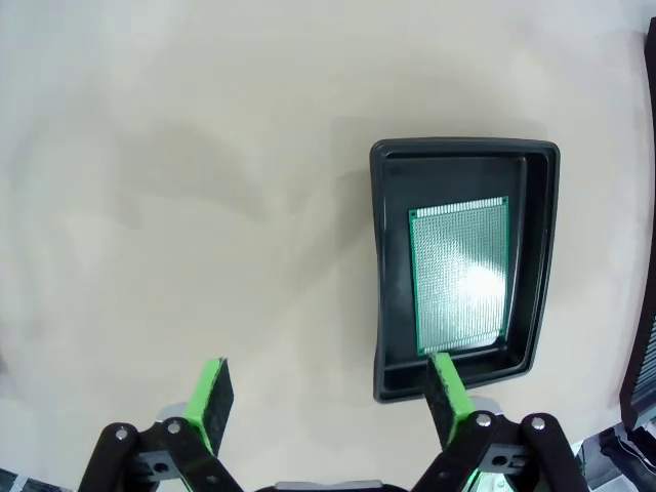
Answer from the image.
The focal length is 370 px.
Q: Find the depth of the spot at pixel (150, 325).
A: 26.3 cm
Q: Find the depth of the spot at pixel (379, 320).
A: 23.8 cm
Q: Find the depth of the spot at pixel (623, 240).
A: 27.6 cm
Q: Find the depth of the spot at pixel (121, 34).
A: 19.5 cm
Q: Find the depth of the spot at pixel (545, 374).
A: 31.5 cm
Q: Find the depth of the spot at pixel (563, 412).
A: 33.9 cm
